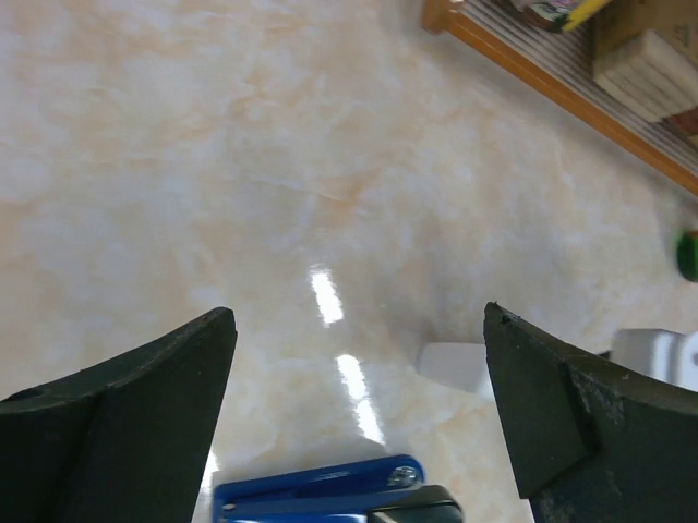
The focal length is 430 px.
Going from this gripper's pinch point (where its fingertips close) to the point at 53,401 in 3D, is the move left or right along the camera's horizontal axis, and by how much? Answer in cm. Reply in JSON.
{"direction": "left", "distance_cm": 4.9}

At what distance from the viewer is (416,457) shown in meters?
0.325

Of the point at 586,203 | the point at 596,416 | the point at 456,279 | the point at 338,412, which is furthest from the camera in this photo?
the point at 586,203

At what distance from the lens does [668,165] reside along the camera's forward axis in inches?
16.42

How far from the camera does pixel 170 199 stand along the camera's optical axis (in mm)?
260

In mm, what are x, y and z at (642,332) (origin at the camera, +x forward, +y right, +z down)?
(196, 134, 33)

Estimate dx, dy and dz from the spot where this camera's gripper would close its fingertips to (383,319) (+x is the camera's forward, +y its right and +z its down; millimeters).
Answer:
(170, 21, 24)

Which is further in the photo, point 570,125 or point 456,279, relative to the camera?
point 570,125

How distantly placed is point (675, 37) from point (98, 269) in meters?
0.482

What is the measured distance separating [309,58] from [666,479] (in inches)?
12.26

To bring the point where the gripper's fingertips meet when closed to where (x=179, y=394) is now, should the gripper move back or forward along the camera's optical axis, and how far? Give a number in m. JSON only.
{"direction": "back", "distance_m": 0.045}

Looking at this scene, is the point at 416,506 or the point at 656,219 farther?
the point at 656,219

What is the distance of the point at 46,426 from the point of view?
61mm

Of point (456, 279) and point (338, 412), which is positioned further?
point (456, 279)

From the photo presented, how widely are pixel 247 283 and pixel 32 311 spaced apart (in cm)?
11.6

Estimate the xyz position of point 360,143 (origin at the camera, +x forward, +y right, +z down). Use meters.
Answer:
(0.318, 0.004, -0.089)

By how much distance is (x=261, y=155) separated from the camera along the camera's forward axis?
28.5 cm

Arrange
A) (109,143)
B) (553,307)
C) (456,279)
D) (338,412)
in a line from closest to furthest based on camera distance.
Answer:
(109,143)
(338,412)
(456,279)
(553,307)

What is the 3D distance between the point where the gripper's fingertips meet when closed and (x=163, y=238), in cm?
16.3

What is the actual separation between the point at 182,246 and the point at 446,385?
0.207 metres

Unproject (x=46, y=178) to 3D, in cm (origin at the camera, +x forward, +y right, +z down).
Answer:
(23.3, -17.1, -4.7)

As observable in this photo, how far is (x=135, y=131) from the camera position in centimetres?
25.4

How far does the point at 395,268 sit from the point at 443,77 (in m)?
0.167

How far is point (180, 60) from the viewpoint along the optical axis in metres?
0.266

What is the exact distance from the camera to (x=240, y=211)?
278mm

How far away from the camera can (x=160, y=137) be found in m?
0.259

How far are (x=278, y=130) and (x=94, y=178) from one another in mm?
117
